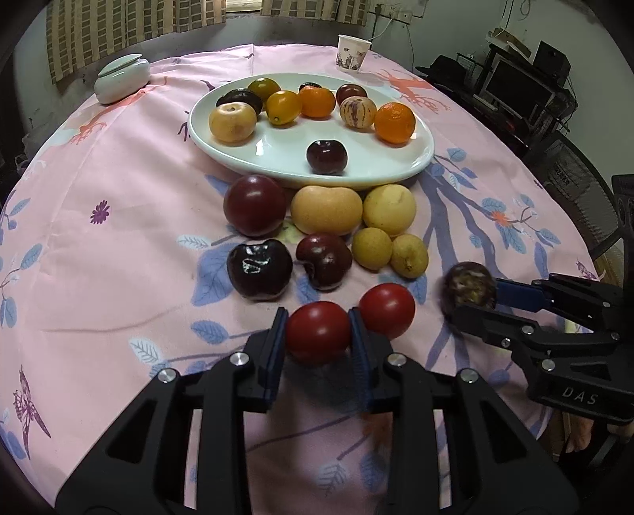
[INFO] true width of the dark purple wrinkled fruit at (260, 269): 3.5 centimetres
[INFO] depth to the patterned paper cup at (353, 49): 37.0 centimetres
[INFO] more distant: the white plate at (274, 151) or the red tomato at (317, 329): the white plate
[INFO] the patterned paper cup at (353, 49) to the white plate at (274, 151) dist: 38.0 centimetres
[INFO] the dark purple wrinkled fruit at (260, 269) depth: 12.3 centimetres
